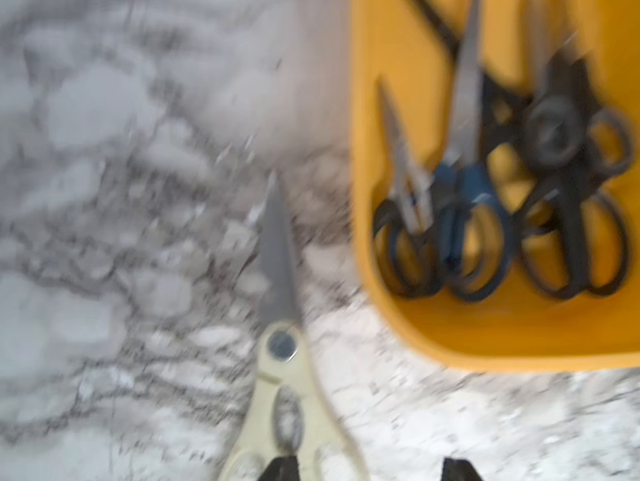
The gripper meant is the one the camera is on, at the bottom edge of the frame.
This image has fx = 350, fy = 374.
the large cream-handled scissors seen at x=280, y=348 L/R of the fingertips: Left
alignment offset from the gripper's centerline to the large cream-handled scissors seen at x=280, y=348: Left by 4.5 centimetres, down by 2.6 centimetres
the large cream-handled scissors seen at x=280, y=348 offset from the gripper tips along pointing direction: 8.5 centimetres
